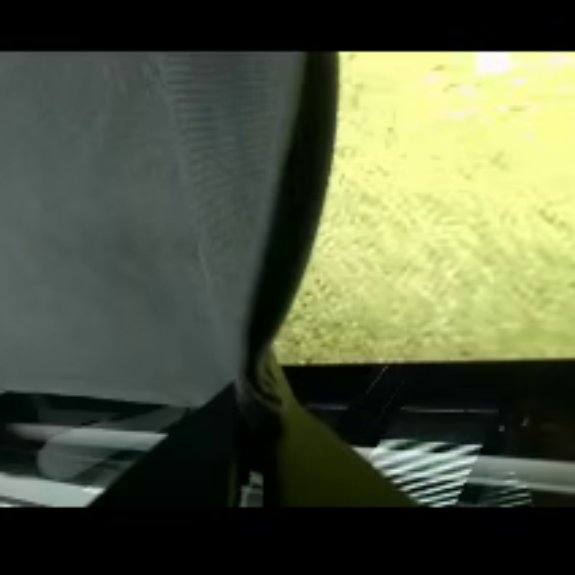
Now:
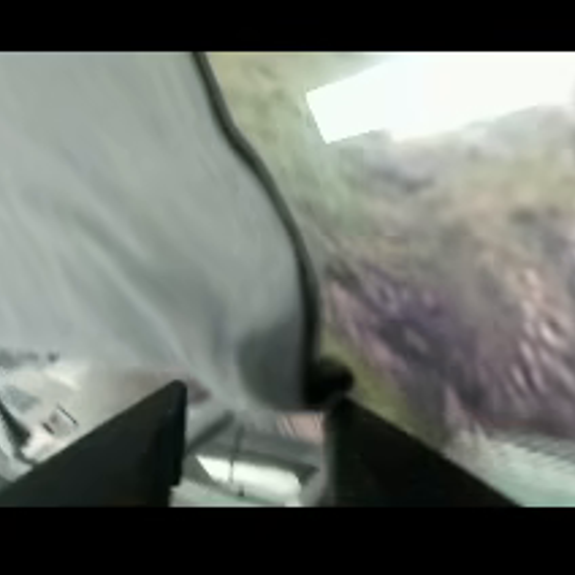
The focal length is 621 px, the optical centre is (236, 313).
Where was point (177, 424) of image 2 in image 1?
on the gripper
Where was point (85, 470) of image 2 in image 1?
on the gripper
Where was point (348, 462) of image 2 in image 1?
on the gripper
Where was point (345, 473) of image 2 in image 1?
on the gripper
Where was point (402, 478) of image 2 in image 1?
on the gripper
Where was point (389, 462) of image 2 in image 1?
on the gripper
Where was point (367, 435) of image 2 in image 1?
on the gripper
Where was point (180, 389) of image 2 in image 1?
on the gripper
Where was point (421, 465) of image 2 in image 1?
on the gripper
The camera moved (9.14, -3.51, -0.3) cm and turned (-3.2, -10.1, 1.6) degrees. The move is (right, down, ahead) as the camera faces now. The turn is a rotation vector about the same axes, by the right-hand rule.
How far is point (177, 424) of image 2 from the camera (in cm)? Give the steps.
Same point in image 1: it moves with the camera, so can't triangulate
Depth by eye ≈ 15.0 cm
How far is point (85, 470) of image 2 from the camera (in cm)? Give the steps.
Same point in image 1: it moves with the camera, so can't triangulate
Depth by eye ≈ 10.8 cm
